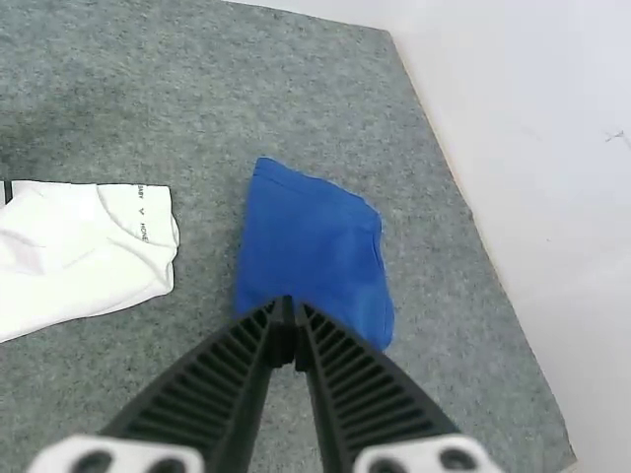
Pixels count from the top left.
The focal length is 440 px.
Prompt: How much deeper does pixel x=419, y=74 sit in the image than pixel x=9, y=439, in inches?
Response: 13.3

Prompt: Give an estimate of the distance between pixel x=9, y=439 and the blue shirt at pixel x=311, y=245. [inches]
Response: 10.2

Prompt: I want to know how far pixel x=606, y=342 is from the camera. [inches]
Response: 17.3

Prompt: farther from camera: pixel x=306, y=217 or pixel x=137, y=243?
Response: pixel x=306, y=217

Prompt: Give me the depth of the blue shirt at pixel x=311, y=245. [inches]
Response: 16.2

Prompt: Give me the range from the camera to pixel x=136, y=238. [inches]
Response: 14.1

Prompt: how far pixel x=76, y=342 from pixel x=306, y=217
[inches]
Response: 8.3

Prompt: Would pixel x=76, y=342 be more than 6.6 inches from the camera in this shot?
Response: Yep

